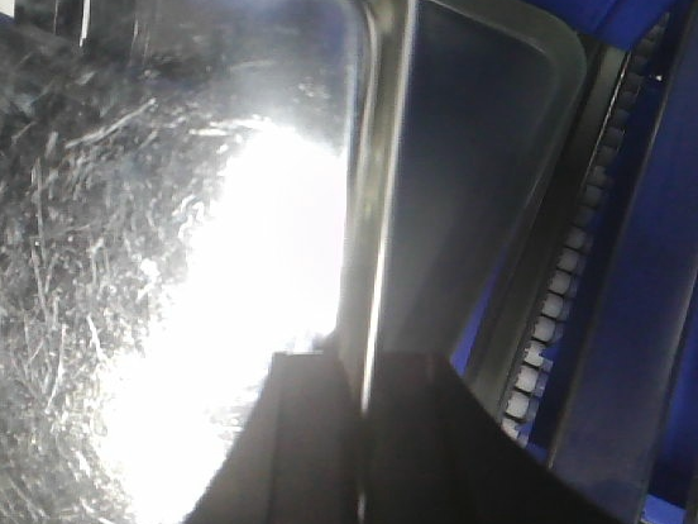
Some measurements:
Can you tell how far the surface at (559,466) is from the camera? Roughly 22.6 cm.
Can you tell how far the surface at (280,403) is from the camera? Roughly 10.0 cm.
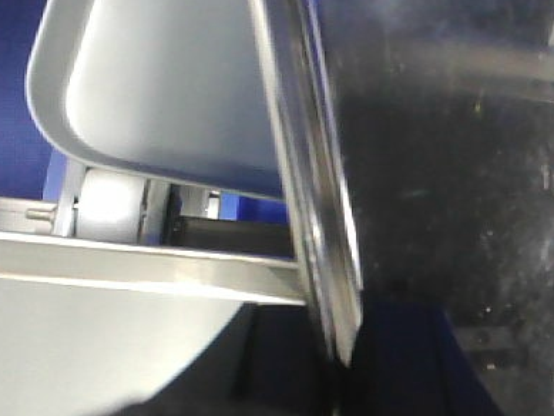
Can you tell how far the surface at (521,382) is from the camera? Roughly 16.0 cm.
Can you tell how far the surface at (462,385) is from the camera? Roughly 9.1 cm.
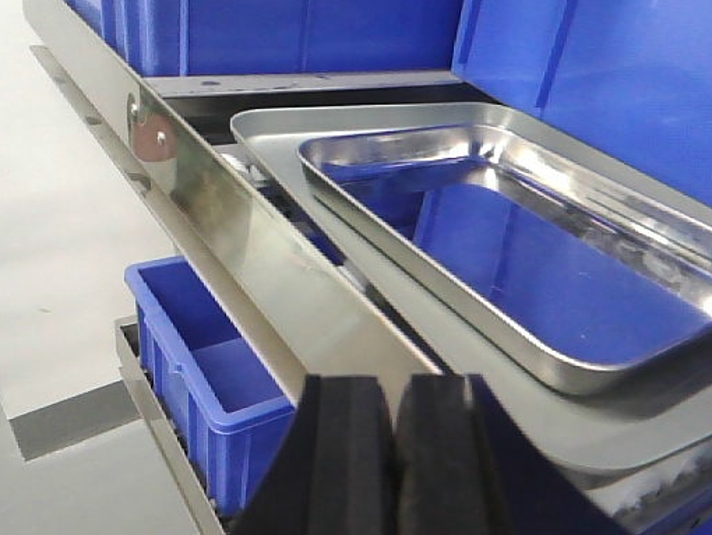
Can you tell how far the surface at (21,203) is from the camera? Roughly 104.4 cm.
Can you tell how far the surface at (306,10) is from the camera? Roughly 56.6 cm.
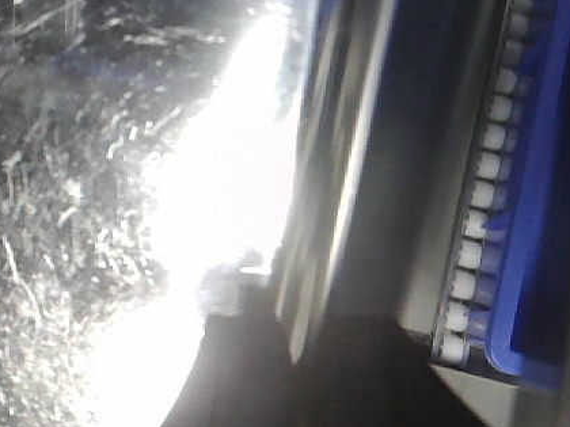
Can you tell how far the surface at (243,12) is from the camera? Roughly 18.3 cm.
Can you tell how far the surface at (145,263) is from the camera? Roughly 19.0 cm.
